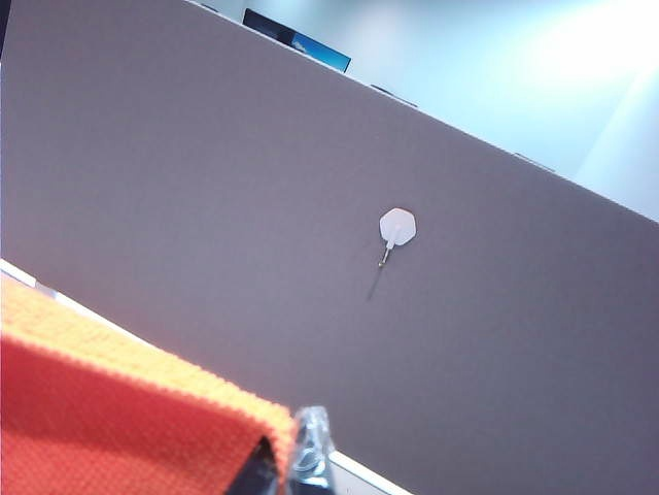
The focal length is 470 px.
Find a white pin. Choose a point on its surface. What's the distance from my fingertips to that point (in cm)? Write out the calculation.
Where the fingertips would meet: pixel (291, 428), depth ≈ 9.6 cm
White pin: pixel (396, 224), depth ≈ 39.5 cm
Forward = object depth - fingertip depth = 39.5 - 9.6 = 29.9 cm
Right of the fingertips ≈ 6.1 cm
Down from the fingertips ≈ -5.5 cm
Straight-line distance = √(forward² + right² + down²) = √(29.9² + 6.1² + (-5.5)²) = 31.0 cm
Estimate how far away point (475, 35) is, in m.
3.66
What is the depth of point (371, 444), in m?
0.46
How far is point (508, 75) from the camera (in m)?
3.65
